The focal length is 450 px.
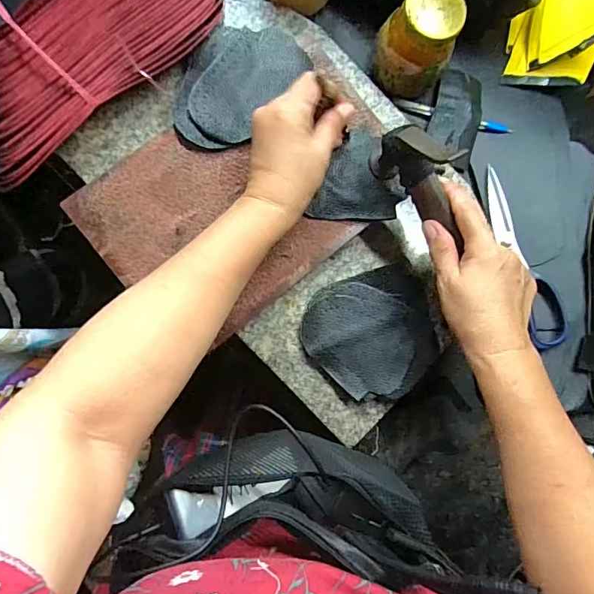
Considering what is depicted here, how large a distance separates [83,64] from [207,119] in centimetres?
10.9

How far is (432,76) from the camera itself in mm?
445

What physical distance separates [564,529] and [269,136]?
34.9cm

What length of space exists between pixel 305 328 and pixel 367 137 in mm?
188

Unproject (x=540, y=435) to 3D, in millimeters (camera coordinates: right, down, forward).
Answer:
(172, 99, 310)

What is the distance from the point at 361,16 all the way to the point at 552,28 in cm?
19.3

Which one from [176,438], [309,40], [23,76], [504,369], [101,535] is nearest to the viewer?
[101,535]

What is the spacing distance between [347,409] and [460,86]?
13.78 inches

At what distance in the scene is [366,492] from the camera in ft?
1.054

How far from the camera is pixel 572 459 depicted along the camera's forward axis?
30.1 centimetres

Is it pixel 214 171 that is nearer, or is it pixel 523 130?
pixel 214 171

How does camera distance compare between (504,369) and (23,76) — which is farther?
(23,76)

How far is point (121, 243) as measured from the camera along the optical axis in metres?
0.393

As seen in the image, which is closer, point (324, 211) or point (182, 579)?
point (182, 579)

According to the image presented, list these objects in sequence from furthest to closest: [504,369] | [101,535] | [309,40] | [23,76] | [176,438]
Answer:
[176,438], [309,40], [23,76], [504,369], [101,535]

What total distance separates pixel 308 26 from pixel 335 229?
0.214 m

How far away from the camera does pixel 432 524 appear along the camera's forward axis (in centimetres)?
42.4

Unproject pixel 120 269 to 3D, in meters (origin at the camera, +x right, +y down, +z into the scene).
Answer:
(-0.153, -0.023, 0.392)

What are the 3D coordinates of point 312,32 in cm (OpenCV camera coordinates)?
(1.5, -26.0, 45.2)

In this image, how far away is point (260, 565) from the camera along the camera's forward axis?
0.248m

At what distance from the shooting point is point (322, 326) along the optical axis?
16.32 inches

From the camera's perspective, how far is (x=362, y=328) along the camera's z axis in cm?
41.6

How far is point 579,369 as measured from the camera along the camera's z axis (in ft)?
1.445
